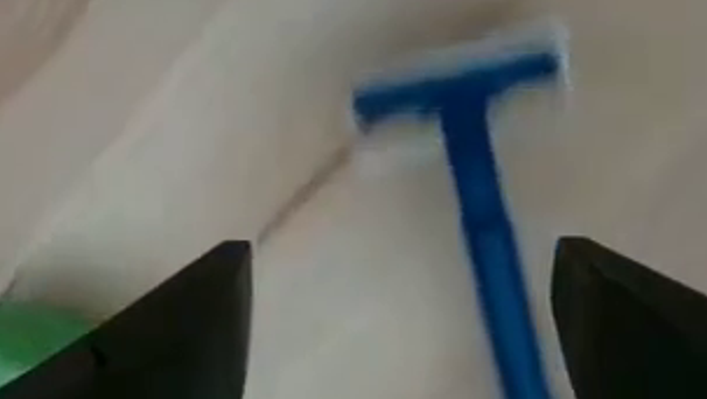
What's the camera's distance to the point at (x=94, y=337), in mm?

Approx. 76 millimeters

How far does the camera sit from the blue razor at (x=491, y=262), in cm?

Approx. 15.7 centimeters

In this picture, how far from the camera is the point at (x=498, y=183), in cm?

Approx. 15.6 centimeters

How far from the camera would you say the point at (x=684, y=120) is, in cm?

Approx. 15.0 centimeters

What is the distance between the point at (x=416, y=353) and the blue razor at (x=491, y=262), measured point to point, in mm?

Approx. 28 millimeters

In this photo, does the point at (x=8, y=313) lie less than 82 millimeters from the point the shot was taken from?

No

